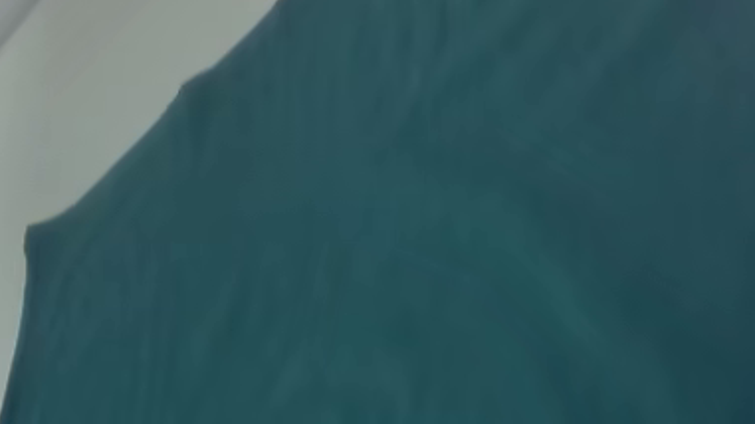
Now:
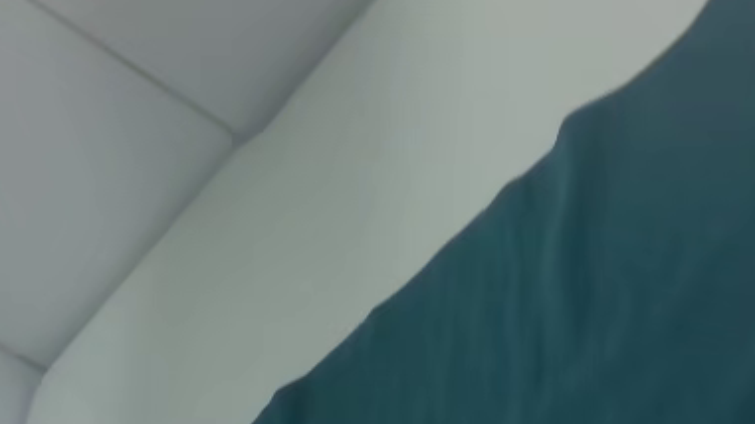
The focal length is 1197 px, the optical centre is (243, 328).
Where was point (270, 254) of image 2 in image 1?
out of view
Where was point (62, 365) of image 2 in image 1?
out of view
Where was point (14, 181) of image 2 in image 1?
out of view
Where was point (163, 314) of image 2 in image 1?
[58, 63]
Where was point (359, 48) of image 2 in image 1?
out of view
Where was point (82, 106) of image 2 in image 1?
out of view
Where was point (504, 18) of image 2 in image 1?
out of view
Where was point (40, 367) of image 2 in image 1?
out of view
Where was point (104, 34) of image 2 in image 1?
out of view
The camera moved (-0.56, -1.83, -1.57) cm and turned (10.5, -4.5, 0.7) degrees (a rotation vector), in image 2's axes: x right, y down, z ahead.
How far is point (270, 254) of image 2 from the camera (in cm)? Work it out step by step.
Same point in image 1: out of view, so can't triangulate
Depth ≈ 86.5 cm
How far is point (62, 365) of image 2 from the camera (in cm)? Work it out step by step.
Same point in image 1: out of view, so can't triangulate
Depth ≈ 124.9 cm
